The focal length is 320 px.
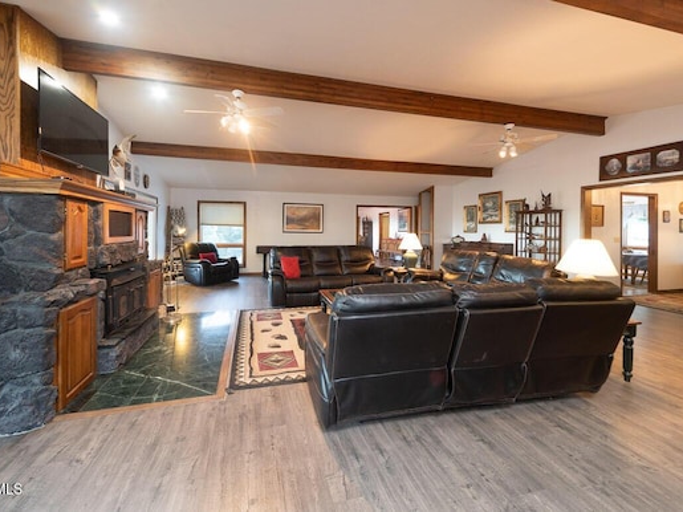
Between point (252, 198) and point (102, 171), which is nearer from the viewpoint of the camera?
point (102, 171)

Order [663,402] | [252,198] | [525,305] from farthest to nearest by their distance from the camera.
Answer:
1. [252,198]
2. [663,402]
3. [525,305]

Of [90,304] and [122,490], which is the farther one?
[90,304]

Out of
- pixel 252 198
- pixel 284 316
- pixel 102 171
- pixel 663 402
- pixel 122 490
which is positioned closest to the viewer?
pixel 122 490

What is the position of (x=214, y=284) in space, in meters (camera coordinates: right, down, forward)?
(-2.98, 0.66, 7.14)

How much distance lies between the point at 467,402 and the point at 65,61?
180 inches

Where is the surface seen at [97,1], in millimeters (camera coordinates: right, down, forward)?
(-1951, -2022, 2394)

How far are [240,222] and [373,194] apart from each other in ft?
13.4

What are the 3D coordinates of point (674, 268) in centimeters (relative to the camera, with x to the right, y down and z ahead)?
(666, 25, 677)

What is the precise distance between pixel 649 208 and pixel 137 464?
914 centimetres

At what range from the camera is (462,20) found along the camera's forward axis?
2725 mm

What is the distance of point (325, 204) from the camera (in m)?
9.45

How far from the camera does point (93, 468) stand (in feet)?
5.17

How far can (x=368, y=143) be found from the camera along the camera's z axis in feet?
20.4

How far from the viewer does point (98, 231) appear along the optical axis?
2682mm

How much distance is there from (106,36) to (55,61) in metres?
0.52

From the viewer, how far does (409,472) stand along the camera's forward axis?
1.66m

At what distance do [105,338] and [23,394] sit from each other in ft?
2.88

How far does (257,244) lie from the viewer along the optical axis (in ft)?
29.5

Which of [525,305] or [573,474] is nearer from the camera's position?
[573,474]

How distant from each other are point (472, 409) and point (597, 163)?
5765mm

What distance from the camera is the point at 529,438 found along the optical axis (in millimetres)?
1983

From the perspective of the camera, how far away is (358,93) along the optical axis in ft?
12.9
